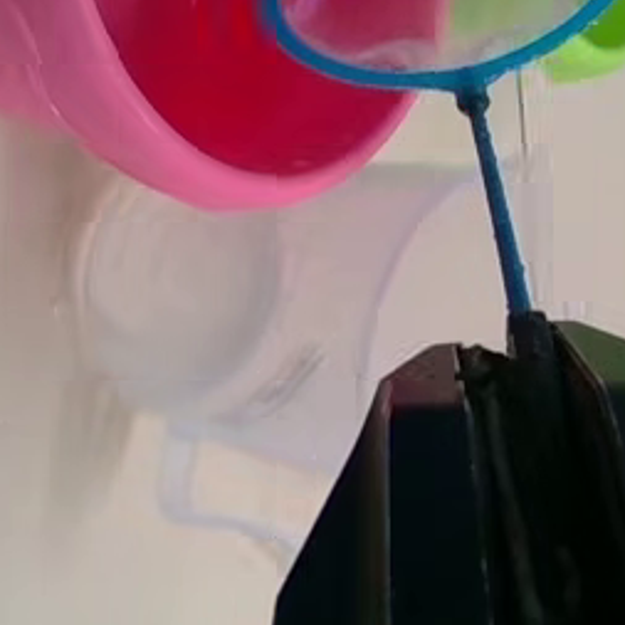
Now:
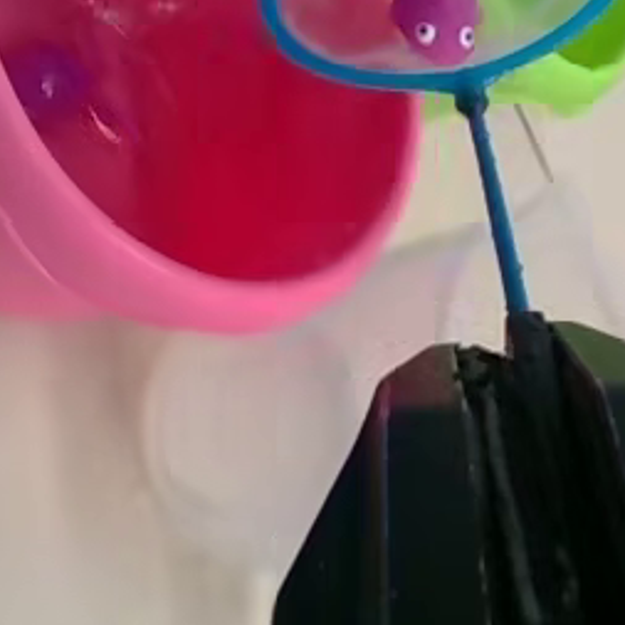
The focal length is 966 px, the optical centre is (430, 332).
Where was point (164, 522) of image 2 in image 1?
[73, 340]
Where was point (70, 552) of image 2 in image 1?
out of view
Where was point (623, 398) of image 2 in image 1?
on the gripper
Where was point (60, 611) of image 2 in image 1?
out of view
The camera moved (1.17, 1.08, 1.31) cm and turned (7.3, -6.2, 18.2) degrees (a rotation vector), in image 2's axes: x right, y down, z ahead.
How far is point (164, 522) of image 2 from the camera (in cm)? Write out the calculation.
In image 1: (73, 340)
Lens distortion: small
With the camera's turn undone = (73, 340) rotated by (-7.3, 6.2, -18.2) degrees = (220, 553)
Parallax in x = 220 - 164 = 56 px
Pixels from centre = 220 - 430 = -210 px
Depth = (focal length * move right - pixels from centre * move ahead) / parallax = (966 * 1.17 - (-210) * 1.31) / 56 = (1130.22 - (-275.1)) / 56 = 1405.32 / 56 = 25.1 cm
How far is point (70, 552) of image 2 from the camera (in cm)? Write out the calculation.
In image 1: out of view, so can't triangulate
Depth ≈ 23.0 cm
